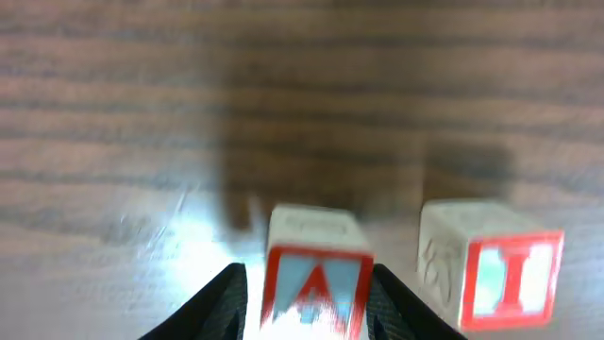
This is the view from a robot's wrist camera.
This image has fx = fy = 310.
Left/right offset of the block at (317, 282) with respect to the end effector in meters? About 0.005 metres right, I think.
